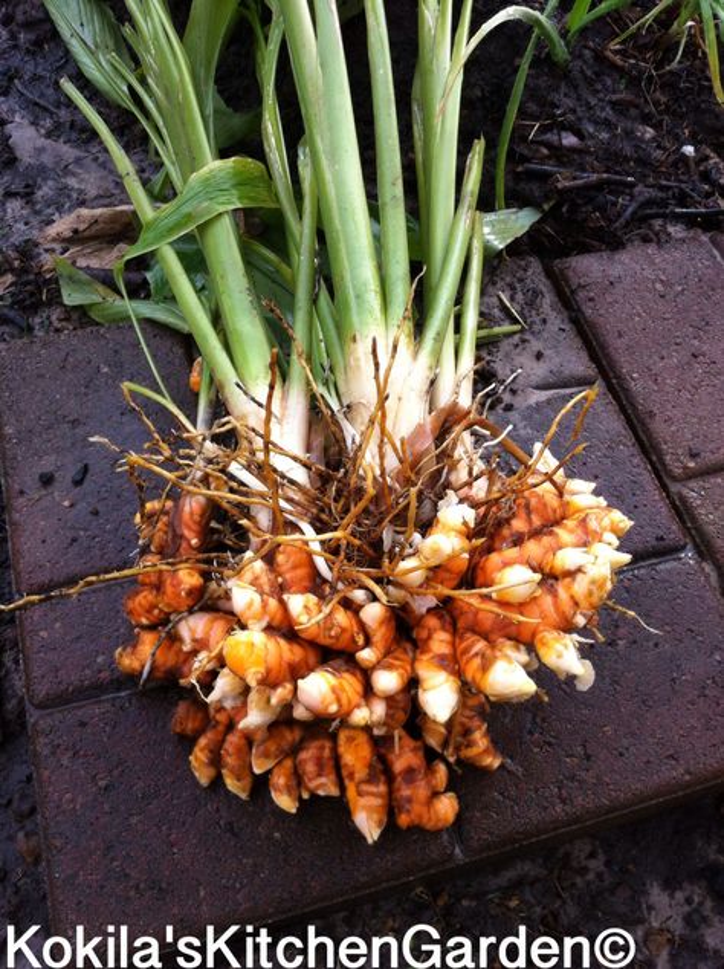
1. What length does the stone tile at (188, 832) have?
195 mm
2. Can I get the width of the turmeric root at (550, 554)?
21 mm
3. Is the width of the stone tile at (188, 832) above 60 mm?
Yes
